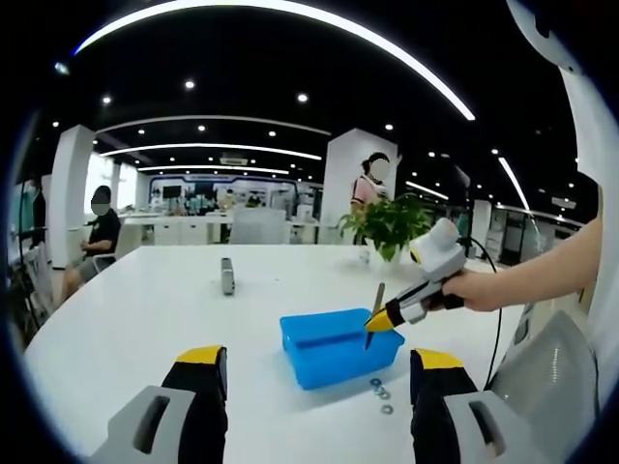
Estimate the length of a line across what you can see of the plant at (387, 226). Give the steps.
True size ~ 21.7 cm
Endpoints: (369, 204), (404, 247)
Size in pixels = sqrt((404 - 369)**2 + (247 - 204)**2) = 55 px
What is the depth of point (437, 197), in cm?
404.8
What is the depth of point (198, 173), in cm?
420.8
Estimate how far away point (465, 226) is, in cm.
157.5
